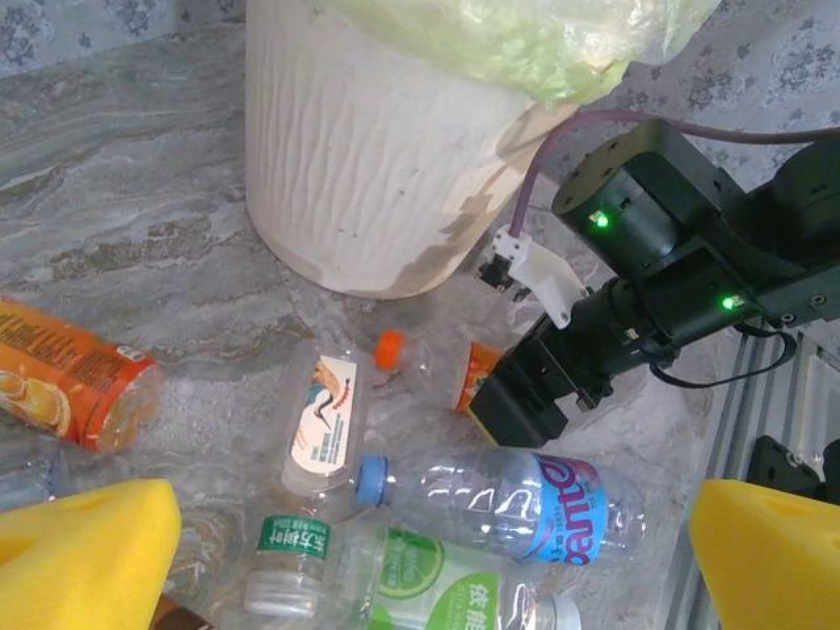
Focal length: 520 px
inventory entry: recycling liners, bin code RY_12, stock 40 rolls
**Should the end effector go left or right so it's aligned with the blue-label bottle at (525, 499)?**
right

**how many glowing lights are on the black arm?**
two

**Is the orange-filled bottle at (66, 381) on the left or right of the gripper as seen in the photo?**
left

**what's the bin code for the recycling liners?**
RY_12

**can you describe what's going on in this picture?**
plastic drink bottles are lying around on a grey marbled surface next to a pale, ribbed bin with a plastic liner. a black robot arm reaches in from the right, and yellow gripper fingers show at the bottom corners.

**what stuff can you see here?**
plastic bottles, a lined bin, a robot arm, yellow gripper fingers

